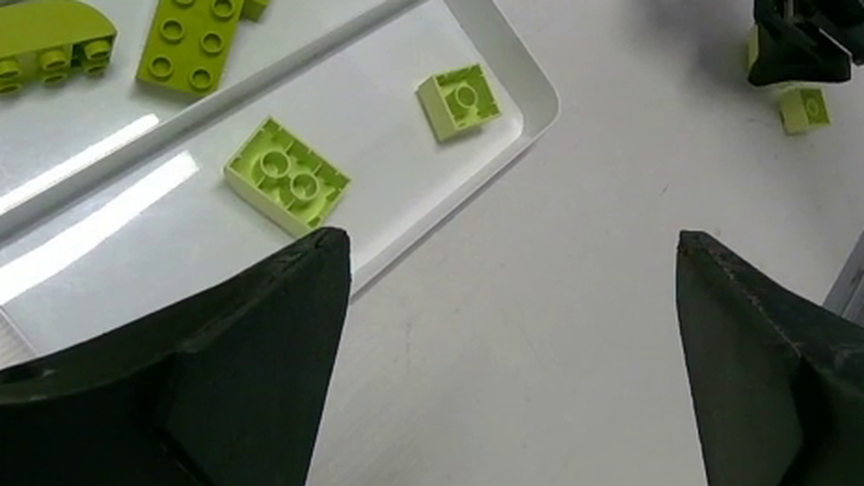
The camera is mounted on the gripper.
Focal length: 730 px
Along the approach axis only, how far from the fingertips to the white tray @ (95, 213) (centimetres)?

8.9 centimetres.

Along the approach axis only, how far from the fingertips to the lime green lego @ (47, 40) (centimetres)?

12.9 centimetres.

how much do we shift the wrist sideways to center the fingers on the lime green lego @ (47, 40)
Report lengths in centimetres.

Left: 18.2 centimetres.

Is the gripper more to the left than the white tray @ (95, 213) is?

No.

